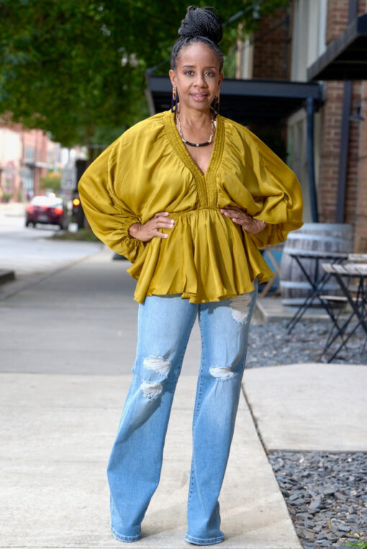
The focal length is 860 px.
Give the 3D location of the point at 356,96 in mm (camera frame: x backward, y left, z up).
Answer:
(-12305, -2480, 2552)

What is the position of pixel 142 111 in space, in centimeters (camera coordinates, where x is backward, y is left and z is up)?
(-3334, 158, 633)

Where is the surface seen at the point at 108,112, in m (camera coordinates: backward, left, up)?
(-21.86, 1.91, 4.13)

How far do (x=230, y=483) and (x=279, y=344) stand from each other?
184 inches

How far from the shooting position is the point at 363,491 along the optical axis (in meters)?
4.29

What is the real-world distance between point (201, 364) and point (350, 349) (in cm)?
535

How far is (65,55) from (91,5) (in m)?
1.85

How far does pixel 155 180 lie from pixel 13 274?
12317mm

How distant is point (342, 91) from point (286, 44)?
240 inches

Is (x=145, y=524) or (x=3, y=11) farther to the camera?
(x=3, y=11)

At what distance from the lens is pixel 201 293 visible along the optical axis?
10.7 ft

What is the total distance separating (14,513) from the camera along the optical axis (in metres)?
3.75

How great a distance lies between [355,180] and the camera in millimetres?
12625

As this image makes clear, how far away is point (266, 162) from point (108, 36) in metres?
13.2

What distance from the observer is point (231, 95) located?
13.3 metres

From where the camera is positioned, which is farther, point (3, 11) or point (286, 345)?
point (3, 11)

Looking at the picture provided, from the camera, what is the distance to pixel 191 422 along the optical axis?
17.7ft

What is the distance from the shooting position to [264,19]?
750 inches

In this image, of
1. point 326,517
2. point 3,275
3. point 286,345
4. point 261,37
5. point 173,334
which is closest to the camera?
point 173,334

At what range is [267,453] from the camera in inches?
192

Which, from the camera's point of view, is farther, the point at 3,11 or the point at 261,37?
the point at 261,37

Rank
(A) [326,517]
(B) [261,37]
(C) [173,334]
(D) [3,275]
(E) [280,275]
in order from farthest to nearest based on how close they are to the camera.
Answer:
1. (B) [261,37]
2. (D) [3,275]
3. (E) [280,275]
4. (A) [326,517]
5. (C) [173,334]

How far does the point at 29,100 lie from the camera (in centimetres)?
2050
